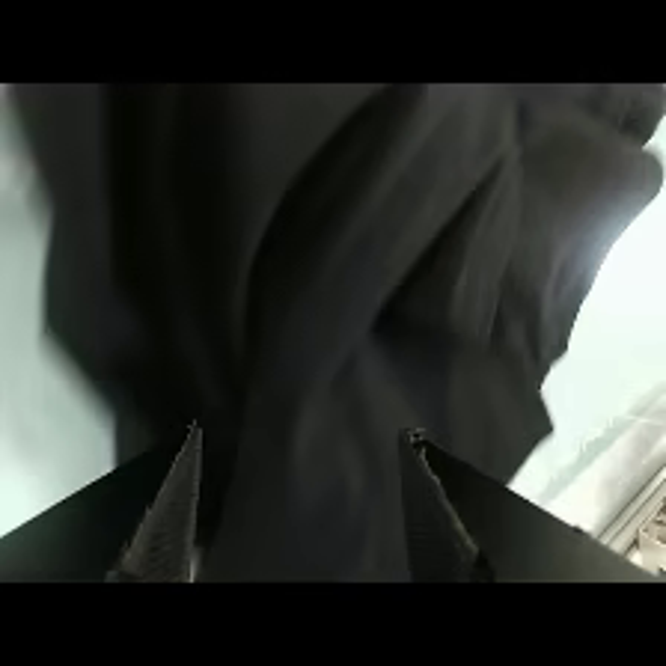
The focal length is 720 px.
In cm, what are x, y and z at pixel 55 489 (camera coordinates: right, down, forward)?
(-7.9, 4.5, 22.0)

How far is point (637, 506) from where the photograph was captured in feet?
1.613

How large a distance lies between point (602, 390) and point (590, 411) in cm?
1.7

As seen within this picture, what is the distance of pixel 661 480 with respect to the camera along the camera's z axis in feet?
1.664

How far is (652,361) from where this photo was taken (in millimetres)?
486

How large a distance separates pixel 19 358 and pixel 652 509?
0.448m

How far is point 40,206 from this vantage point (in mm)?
206

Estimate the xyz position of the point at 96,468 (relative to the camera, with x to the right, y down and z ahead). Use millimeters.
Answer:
(-68, 39, 228)

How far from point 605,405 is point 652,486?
0.099 m

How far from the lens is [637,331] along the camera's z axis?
0.467 m

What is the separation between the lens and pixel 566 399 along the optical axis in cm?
41.7

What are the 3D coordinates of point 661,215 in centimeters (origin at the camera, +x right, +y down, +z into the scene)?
(23.0, -8.5, 46.7)

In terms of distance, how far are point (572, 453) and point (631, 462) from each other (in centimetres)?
8.2

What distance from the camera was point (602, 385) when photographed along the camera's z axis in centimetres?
44.3

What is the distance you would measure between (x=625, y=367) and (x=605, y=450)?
56 millimetres

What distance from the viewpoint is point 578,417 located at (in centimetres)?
42.8

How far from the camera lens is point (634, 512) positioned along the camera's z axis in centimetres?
48.8

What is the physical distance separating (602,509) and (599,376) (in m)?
0.091
